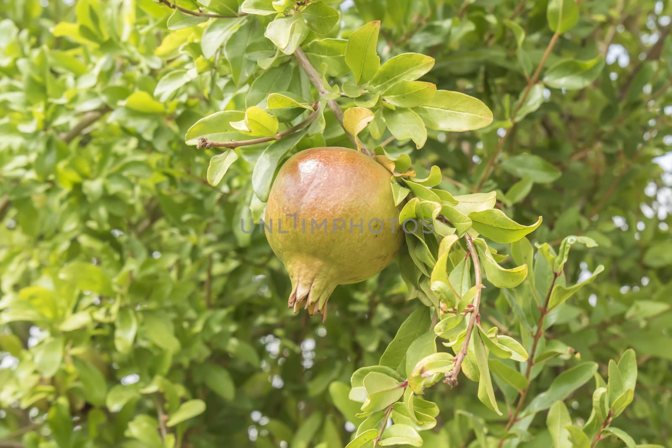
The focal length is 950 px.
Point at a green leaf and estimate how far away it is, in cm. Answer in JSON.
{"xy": [484, 375], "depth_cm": 47.7}
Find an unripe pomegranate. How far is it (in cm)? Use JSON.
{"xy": [331, 222], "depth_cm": 49.6}
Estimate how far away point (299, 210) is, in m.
0.502
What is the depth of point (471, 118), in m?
0.533
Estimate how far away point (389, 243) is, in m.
0.514
